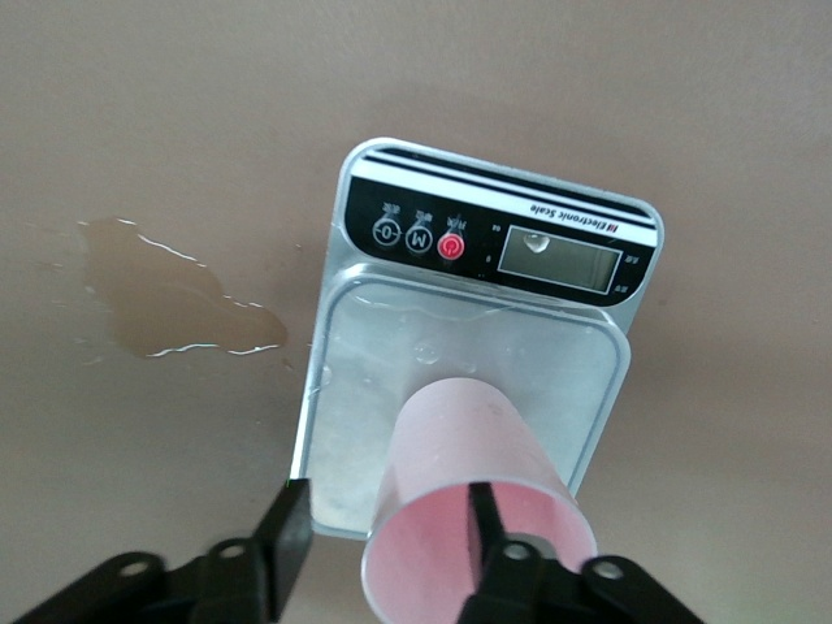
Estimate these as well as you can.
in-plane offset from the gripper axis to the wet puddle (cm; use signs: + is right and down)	(-11.5, -6.3)
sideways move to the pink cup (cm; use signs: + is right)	2.5
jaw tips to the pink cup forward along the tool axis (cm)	4.5
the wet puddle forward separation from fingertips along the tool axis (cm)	9.2
